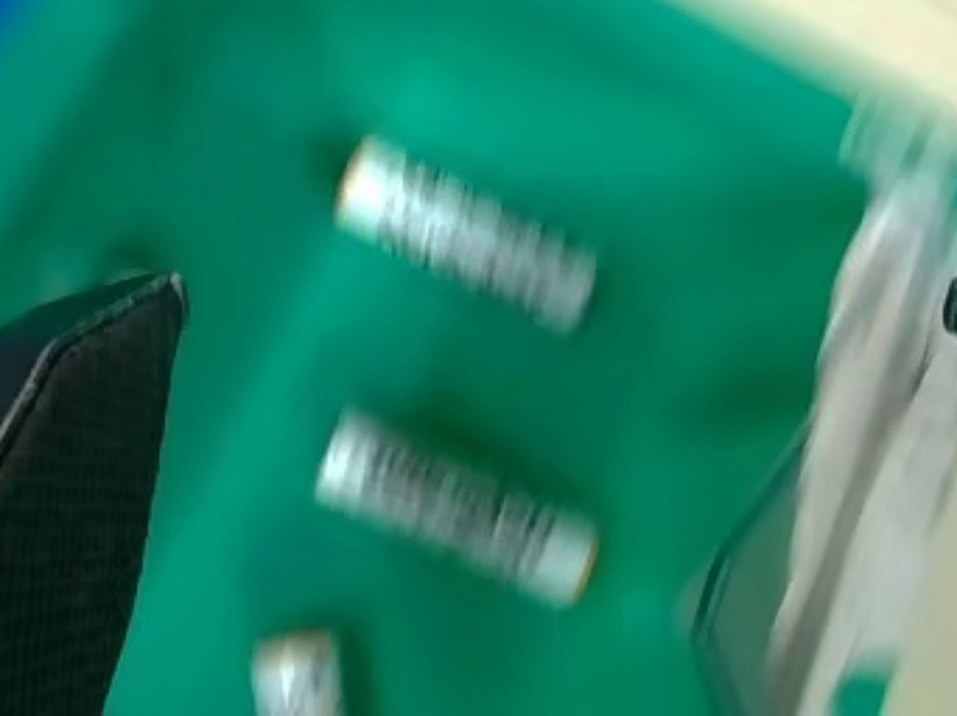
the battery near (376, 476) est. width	14mm
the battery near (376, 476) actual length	51mm
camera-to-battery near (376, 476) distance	194mm
